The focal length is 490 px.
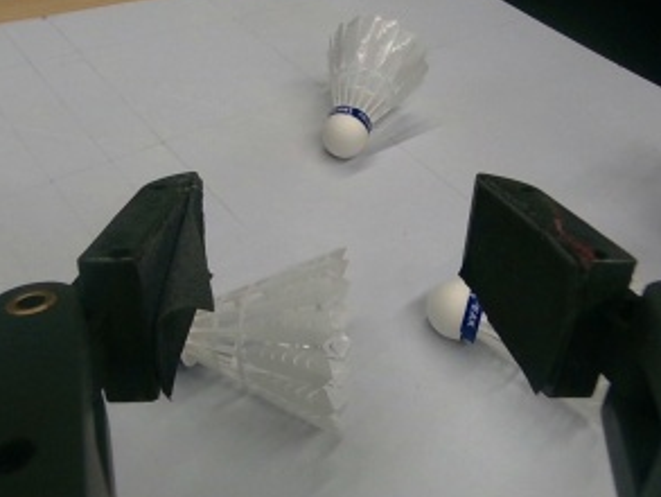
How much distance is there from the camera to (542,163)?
0.33 m

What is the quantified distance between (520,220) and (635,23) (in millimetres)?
524

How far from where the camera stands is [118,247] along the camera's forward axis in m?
0.08

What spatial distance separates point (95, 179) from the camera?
0.23 m

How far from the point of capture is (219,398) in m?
0.18

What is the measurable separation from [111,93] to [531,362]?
27.6cm

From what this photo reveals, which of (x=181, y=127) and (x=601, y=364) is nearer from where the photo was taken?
(x=601, y=364)

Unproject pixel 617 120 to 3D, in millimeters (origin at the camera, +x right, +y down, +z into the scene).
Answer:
(222, -99, 385)

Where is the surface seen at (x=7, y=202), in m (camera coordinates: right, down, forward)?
(-0.146, -0.021, 0.215)

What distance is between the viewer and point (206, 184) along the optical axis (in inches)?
9.81

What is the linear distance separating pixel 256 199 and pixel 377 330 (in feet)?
0.30

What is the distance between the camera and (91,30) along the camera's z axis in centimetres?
32.1

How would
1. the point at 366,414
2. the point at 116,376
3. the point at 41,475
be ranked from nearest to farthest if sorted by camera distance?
1. the point at 41,475
2. the point at 116,376
3. the point at 366,414

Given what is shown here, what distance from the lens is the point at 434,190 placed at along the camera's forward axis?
0.28m

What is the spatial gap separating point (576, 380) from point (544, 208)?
0.103ft

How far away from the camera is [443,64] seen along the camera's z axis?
15.36 inches

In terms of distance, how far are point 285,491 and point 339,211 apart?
0.14 metres

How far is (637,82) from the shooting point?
43.6 cm

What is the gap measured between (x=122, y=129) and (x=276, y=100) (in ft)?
0.32

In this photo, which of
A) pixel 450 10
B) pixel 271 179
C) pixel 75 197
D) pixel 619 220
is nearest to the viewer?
pixel 75 197

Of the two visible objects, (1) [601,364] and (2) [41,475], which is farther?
(1) [601,364]

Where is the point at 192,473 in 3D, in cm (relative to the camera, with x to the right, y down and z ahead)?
(-4.6, 7.4, 16.1)

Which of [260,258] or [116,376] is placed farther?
[260,258]
